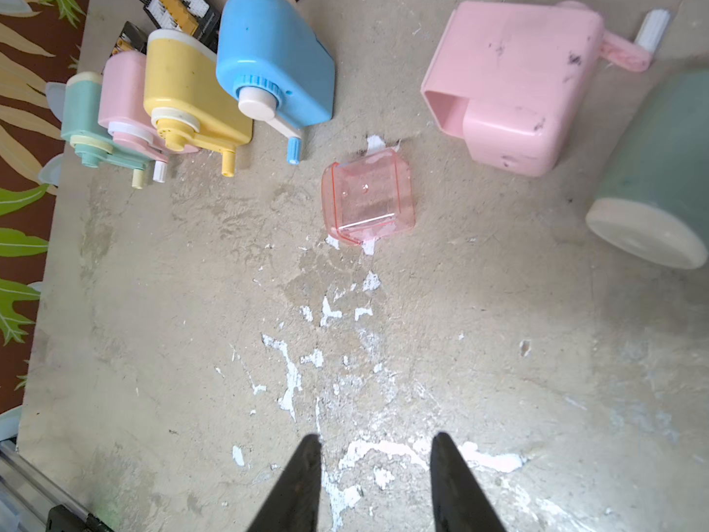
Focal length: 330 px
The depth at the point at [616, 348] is 17.2 centimetres.
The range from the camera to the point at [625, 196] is 13.7 centimetres.
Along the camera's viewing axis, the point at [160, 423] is 35.7 centimetres out.
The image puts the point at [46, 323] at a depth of 51.2 centimetres.
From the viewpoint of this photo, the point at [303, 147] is 29.7 centimetres away.
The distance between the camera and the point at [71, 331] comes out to 47.2 centimetres.
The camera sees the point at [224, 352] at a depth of 32.0 centimetres.
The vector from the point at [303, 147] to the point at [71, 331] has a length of 42.3 centimetres.
